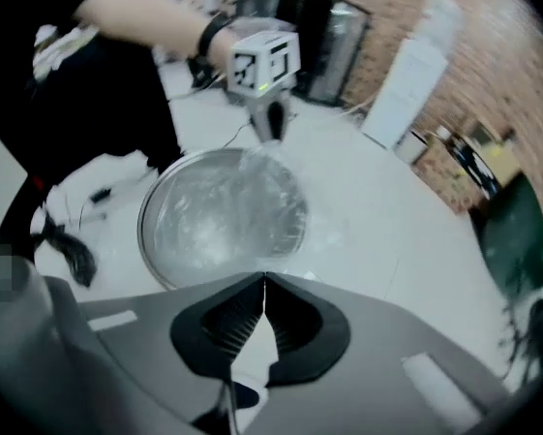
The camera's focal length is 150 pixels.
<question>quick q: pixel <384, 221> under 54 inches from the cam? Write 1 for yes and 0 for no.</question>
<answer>1</answer>
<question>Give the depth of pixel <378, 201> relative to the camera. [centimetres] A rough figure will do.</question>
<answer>It's roughly 65 centimetres from the lens.</answer>
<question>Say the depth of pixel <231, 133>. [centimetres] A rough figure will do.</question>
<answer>Looks like 77 centimetres.</answer>
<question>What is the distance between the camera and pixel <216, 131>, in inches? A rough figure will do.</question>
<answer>Roughly 30 inches from the viewpoint.</answer>
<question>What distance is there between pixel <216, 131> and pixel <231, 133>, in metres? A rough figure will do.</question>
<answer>approx 0.10 metres</answer>
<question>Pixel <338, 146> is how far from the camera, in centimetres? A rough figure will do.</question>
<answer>I'd say 85 centimetres.</answer>
